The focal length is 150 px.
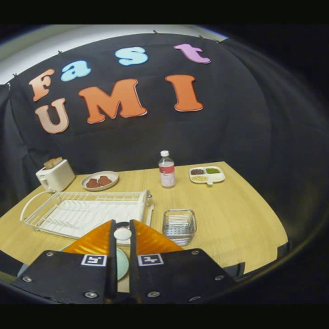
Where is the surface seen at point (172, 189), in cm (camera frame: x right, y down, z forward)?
(3.7, 11.1, 59.8)

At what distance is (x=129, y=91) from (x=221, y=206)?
0.769 meters

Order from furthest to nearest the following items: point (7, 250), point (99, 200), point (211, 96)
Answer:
point (211, 96) > point (99, 200) > point (7, 250)

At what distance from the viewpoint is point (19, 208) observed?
436mm

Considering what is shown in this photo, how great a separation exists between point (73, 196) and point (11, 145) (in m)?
0.841

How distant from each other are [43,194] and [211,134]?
1023 millimetres

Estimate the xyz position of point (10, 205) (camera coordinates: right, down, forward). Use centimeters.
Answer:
(-112.5, 36.8, 63.6)

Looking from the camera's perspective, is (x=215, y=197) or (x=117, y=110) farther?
(x=117, y=110)

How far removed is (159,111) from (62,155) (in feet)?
2.495

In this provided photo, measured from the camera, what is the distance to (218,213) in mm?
426

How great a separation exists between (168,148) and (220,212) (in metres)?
0.543

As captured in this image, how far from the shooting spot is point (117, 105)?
76.5 cm

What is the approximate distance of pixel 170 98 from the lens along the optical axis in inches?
29.94

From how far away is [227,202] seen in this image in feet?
1.537

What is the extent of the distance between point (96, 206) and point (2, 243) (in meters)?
0.436

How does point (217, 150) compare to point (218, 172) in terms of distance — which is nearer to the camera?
point (218, 172)

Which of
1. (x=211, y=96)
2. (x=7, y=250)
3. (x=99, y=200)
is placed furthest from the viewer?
(x=211, y=96)

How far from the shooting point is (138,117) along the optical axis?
800mm

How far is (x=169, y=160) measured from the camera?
0.563m

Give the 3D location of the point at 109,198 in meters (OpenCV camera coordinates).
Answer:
(-0.211, 0.155, 0.545)

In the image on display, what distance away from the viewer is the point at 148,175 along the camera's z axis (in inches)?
29.53

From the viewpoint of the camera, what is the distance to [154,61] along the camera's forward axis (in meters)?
0.657

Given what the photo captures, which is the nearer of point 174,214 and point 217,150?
point 174,214
